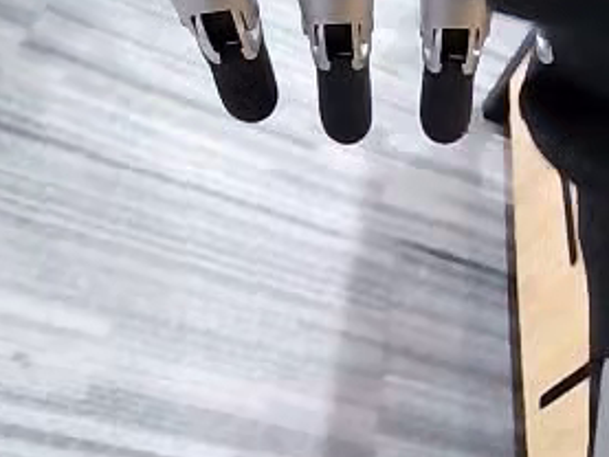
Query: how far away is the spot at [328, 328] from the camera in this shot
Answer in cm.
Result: 72.0 centimetres
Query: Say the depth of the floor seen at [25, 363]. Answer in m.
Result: 0.620 metres
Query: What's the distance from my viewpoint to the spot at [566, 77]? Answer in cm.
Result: 6.5 centimetres
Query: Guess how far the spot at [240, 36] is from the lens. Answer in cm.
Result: 16.2 centimetres
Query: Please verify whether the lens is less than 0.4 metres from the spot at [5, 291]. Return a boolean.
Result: False
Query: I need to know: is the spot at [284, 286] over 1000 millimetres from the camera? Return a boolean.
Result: False
